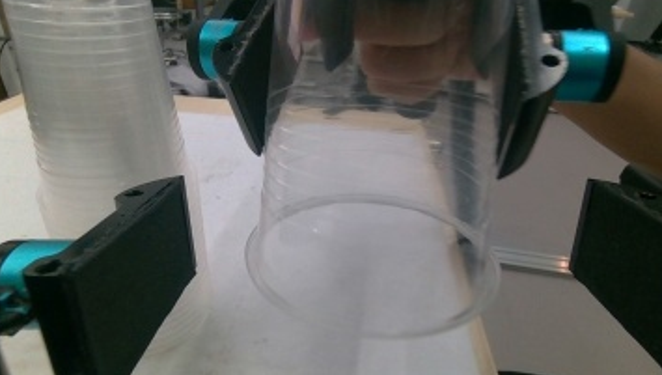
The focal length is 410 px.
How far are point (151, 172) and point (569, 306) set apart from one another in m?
1.246

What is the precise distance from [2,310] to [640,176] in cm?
45.9

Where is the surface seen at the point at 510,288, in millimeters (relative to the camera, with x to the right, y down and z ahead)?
(532, 299, 1178)

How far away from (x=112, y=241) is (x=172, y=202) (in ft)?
0.065

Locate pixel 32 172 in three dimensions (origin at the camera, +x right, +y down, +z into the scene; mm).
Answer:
(-291, -15, 403)

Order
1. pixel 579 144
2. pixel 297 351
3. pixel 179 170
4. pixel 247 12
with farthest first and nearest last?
pixel 579 144 > pixel 297 351 > pixel 179 170 > pixel 247 12

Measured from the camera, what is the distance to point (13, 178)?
39.0 centimetres

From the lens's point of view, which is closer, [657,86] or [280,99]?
[280,99]

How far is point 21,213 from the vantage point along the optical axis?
1.118ft

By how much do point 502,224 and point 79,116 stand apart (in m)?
1.525

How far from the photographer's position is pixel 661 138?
26.1cm

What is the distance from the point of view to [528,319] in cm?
107.0

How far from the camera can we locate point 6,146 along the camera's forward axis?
449 millimetres

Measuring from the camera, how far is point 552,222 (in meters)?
1.512

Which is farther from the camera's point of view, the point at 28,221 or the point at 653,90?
the point at 28,221

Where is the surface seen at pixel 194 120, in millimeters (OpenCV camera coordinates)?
(-186, -92, 561)

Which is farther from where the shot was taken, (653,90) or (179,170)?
(653,90)

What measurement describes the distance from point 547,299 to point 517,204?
0.578 meters

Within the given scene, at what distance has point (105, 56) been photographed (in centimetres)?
16.0

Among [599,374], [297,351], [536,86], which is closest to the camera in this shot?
[536,86]

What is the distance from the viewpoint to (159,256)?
0.083 metres

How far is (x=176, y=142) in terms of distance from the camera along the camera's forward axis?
0.197 m

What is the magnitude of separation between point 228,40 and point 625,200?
0.090 m
